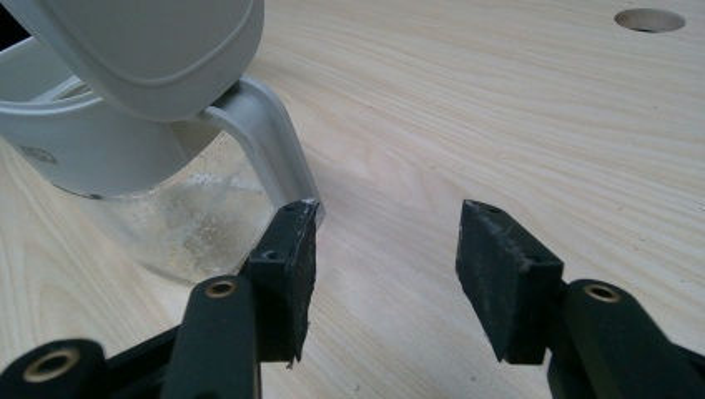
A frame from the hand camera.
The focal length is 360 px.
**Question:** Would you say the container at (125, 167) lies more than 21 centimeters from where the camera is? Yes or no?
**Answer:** No.

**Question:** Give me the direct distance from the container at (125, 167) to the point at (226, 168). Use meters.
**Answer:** 0.041 meters.

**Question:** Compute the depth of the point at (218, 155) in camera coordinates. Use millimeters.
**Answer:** 149 millimeters.

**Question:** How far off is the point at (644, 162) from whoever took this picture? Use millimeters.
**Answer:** 199 millimeters.

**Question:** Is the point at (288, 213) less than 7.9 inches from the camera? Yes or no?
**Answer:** Yes.

